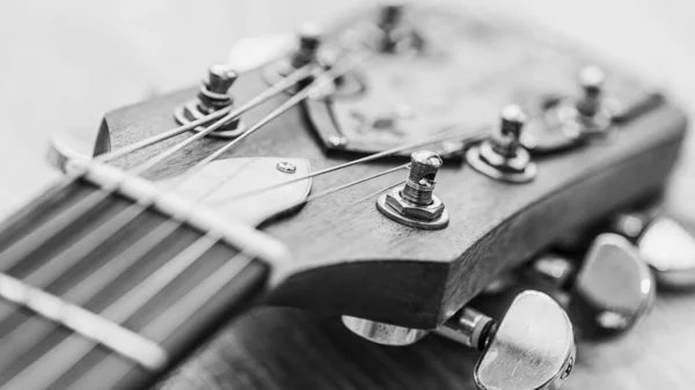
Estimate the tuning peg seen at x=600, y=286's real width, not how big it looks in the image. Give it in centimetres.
2.2cm.
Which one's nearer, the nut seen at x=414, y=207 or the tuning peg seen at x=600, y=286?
The nut.
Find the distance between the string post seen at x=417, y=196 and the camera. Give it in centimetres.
22.8cm.
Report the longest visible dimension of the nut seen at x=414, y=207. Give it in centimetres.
1.1cm.
